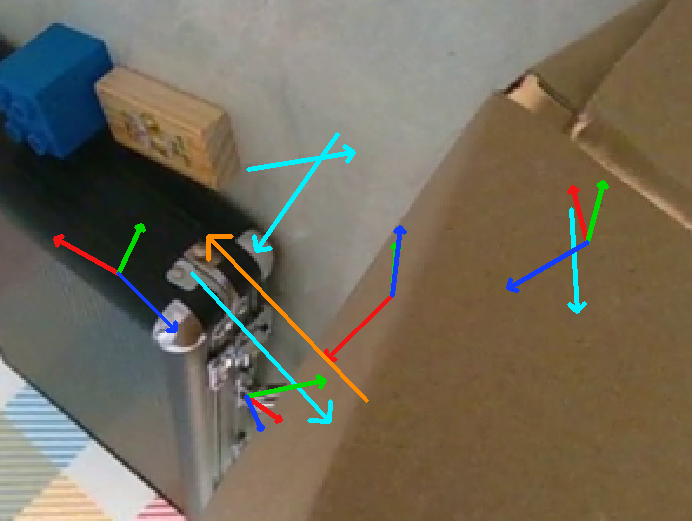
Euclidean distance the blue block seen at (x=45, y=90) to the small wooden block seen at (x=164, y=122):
2 in
